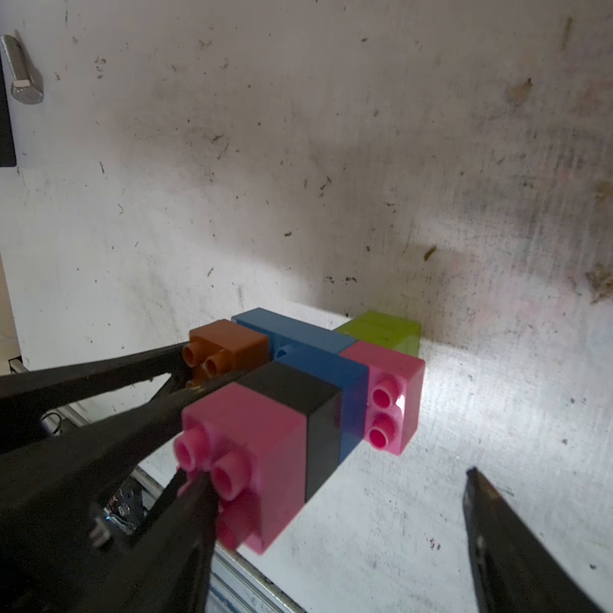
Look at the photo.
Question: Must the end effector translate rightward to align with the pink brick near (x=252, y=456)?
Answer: No

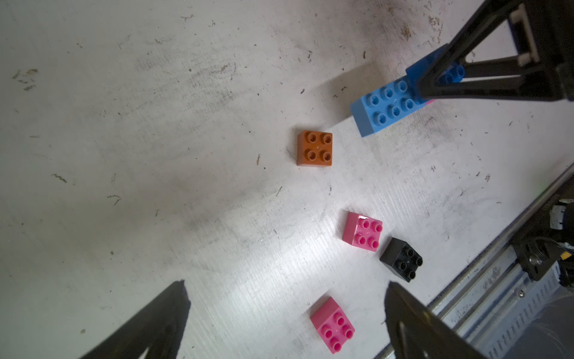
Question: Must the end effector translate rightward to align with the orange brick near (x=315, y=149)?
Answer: Yes

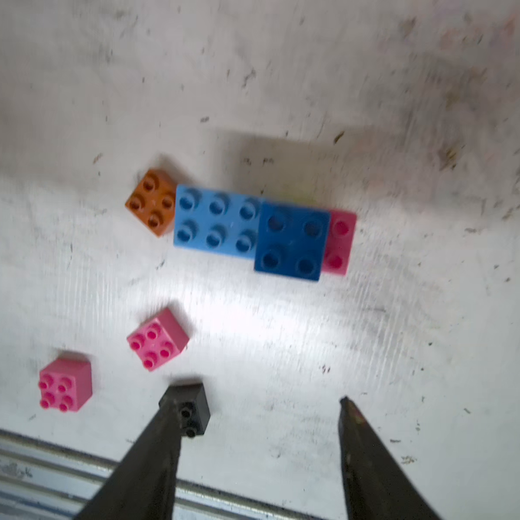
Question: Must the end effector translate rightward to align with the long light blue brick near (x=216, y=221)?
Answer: No

